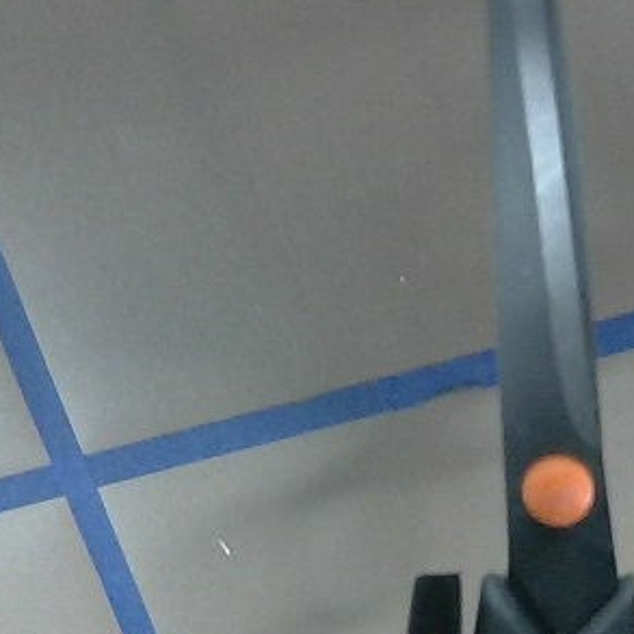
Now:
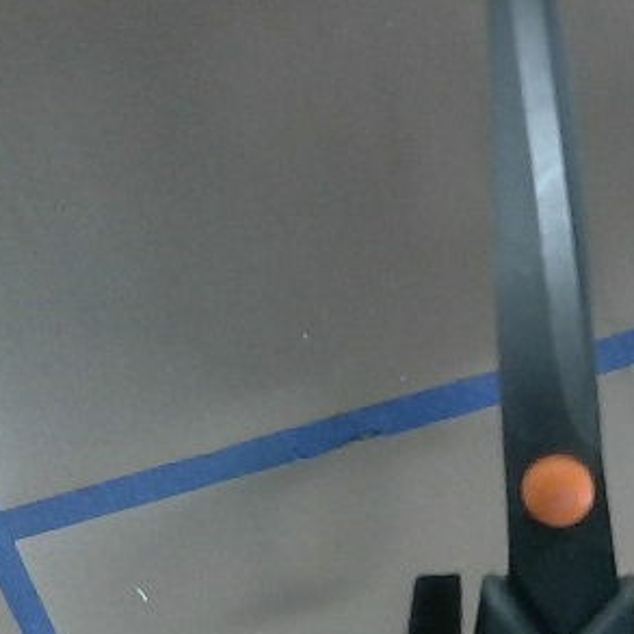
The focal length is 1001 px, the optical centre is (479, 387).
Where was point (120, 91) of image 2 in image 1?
[218, 19]
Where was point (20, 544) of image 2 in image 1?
[103, 490]
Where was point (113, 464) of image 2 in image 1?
[199, 409]
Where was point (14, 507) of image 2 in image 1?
[98, 452]
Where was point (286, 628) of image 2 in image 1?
[371, 588]
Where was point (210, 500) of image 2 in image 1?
[297, 451]
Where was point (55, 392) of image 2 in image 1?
[142, 333]
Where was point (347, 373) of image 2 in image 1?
[443, 320]
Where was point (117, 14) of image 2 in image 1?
out of view
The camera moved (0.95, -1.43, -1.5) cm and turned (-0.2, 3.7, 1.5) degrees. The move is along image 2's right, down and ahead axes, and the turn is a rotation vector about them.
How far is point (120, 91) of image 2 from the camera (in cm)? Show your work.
In image 1: (218, 19)
Lens distortion: small
With the camera's turn undone = (218, 19) rotated by (0.2, -3.7, -1.5) degrees = (137, 16)
Disparity in y = 16 − 91 = -75 px
Pixels from centre = 16 − 387 = -371 px
Depth = (focal length × move down − pixels from centre × move ahead) ÷ disparity = (1001 × (-1.43) − (-371) × (-1.5)) ÷ (-75) = (-1431.43 − 556.5) ÷ (-75) = -1987.93 ÷ (-75) = 26.5 cm
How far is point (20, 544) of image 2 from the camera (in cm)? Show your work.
In image 1: (103, 490)
Lens distortion: small
With the camera's turn undone = (103, 490) rotated by (0.2, -3.7, -1.5) degrees = (30, 500)
Disparity in y = 500 − 544 = -44 px
Pixels from centre = 500 − 387 = 113 px
Depth = (focal length × move down − pixels from centre × move ahead) ÷ disparity = (1001 × (-1.43) − 113 × (-1.5)) ÷ (-44) = (-1431.43 − (-169.5)) ÷ (-44) = -1261.93 ÷ (-44) = 28.7 cm
